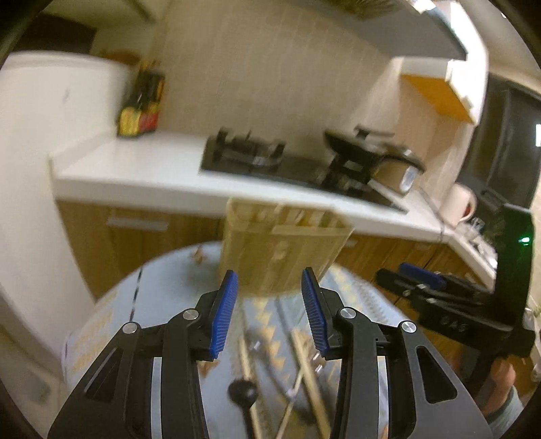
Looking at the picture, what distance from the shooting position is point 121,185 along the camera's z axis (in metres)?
0.303

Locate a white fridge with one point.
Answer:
(41, 169)

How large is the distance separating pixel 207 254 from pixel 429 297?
36.2cm

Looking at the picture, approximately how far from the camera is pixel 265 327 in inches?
11.39

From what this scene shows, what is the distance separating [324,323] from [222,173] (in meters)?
0.423

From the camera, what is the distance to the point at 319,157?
102.0cm

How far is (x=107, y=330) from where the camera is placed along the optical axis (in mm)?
195

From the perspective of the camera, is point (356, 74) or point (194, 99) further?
point (356, 74)

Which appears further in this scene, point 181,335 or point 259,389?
point 259,389

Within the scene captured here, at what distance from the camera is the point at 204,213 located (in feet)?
1.242

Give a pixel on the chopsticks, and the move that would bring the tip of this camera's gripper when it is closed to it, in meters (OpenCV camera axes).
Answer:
(311, 368), offset (0.059, 0.173, 0.112)

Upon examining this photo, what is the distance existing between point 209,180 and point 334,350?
39.0cm

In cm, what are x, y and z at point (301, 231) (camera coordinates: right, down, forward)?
(3.9, 0.9, 26.3)

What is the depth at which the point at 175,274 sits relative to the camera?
32.3cm

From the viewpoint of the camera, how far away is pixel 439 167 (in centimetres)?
107.7

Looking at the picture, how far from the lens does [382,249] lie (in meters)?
0.623

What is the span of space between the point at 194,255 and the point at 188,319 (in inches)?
12.60

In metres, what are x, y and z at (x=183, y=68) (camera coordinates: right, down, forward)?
(-0.361, -0.651, 0.629)

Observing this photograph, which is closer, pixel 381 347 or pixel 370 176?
pixel 381 347

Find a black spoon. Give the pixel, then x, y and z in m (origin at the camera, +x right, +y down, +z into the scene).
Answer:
(242, 392), at (-0.035, 0.209, 0.195)
